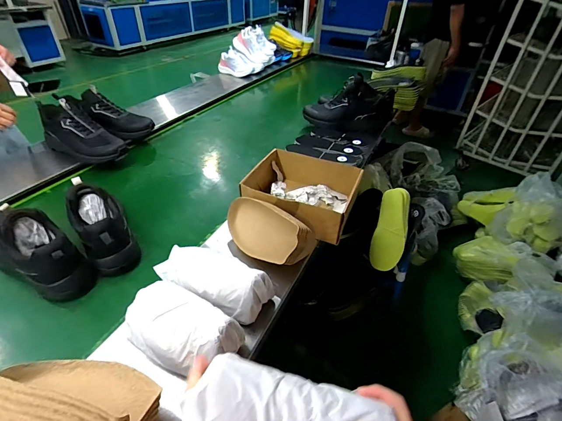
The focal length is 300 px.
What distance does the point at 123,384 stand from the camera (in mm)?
424

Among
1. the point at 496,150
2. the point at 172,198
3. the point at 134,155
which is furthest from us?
the point at 496,150

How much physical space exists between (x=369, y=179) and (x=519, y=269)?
776mm

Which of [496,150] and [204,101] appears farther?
[496,150]

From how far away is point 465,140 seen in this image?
7.245 feet

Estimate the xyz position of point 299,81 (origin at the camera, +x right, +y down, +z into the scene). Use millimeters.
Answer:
(130, -922, 2146)

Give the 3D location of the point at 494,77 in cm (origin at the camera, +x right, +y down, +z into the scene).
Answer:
(141.3, -88.2, 199.9)

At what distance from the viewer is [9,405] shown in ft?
1.138

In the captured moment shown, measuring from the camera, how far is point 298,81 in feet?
6.984

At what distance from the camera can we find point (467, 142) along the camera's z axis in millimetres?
2193

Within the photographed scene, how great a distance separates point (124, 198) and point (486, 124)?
7.822 ft

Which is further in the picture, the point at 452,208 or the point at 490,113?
the point at 490,113

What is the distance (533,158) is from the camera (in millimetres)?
2028

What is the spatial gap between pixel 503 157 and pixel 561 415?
180.7cm

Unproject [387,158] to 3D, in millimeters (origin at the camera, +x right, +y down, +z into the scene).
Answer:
(639, -313, 1818)

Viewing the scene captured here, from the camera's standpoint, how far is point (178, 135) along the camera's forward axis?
1194 millimetres

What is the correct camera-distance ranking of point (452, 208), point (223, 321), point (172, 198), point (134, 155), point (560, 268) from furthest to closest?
point (452, 208)
point (560, 268)
point (134, 155)
point (172, 198)
point (223, 321)

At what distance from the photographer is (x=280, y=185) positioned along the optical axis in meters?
0.872

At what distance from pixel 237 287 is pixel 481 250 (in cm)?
135.6

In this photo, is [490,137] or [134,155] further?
[490,137]

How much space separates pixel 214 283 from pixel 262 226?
0.647ft

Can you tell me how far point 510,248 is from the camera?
1380mm

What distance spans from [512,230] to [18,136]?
2.047 metres
